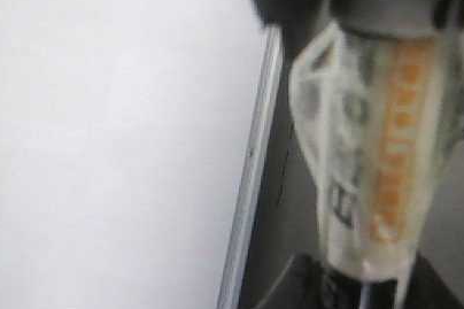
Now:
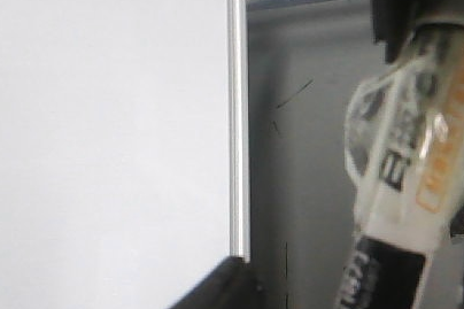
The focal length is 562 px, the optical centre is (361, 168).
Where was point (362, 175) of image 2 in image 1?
moved
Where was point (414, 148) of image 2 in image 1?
moved
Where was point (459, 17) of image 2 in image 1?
moved
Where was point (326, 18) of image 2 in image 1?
out of view
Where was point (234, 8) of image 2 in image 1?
out of view
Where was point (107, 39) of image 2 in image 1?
out of view
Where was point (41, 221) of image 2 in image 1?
out of view
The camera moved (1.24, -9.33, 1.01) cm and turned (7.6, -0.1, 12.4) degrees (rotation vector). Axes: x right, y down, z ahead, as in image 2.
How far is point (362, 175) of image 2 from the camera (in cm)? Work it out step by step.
Same point in image 1: it moved, so can't triangulate
Depth by eye: about 10.2 cm
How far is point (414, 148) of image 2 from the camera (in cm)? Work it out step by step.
Same point in image 1: it moved, so can't triangulate
Depth by eye: about 9.6 cm
